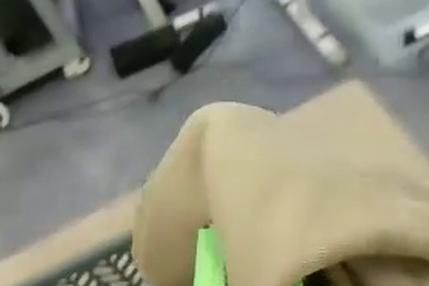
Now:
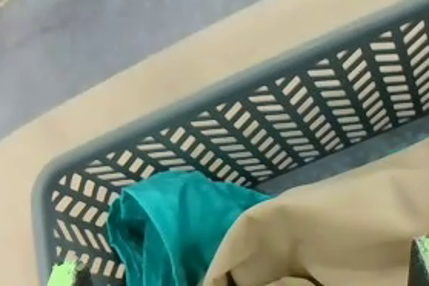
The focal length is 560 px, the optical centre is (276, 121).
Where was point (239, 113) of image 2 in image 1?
[88, 281]
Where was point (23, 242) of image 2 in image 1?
out of view
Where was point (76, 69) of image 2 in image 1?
out of view
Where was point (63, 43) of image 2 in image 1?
out of view
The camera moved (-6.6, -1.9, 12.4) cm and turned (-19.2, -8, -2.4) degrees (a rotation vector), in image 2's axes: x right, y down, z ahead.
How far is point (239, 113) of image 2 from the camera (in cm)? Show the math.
Same point in image 1: (88, 281)
Lens distortion: too large to triangulate
Depth by eye ≈ 30.1 cm
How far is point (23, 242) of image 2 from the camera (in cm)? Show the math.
Same point in image 1: out of view, so can't triangulate
Depth by eye ≈ 44.8 cm
